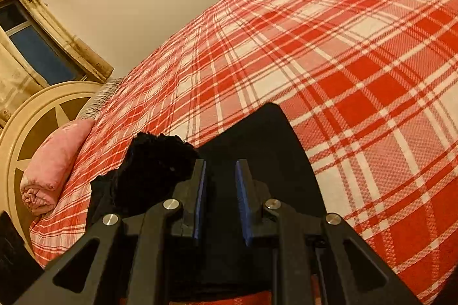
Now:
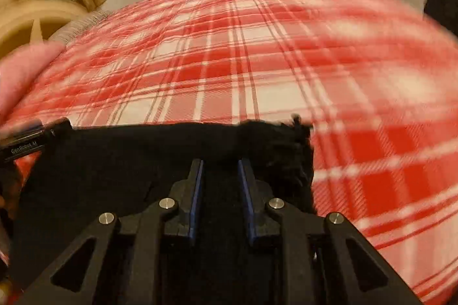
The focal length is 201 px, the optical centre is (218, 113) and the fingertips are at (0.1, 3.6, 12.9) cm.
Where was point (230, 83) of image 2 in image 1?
[235, 89]
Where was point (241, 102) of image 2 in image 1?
[245, 97]
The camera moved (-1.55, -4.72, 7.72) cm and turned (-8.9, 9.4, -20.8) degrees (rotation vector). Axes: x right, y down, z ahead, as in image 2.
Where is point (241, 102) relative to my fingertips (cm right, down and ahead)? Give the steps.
Same point in image 1: (245, 97)
Lens distortion: small
Without the rotation = (245, 97) rotated by (8.9, -9.4, 20.8) degrees = (222, 71)
Disparity in y = 71 - 102 = -31 px
Pixels from centre = 71 - 113 = -42 px
Depth = (focal length * move down - pixels from centre * move ahead) / disparity = (201 * (-4.72) - (-42) * 7.72) / (-31) = (-948.72 - (-324.24)) / (-31) = -624.48 / (-31) = 20.1 cm
Right of the camera = (x - centre x) * depth / focal length = (241 - 218) * 20.1 / 201 = 2.3 cm
Down from the camera = (y - centre y) * depth / focal length = (102 - 113) * 20.1 / 201 = -1.1 cm
Offset = (right, down, depth) - fingertips = (2.3, -1.1, 20.1) - (0.1, 3.6, 12.9) = (2.2, -4.7, 7.2) cm
If I closed now, would that point be between the fingertips? no
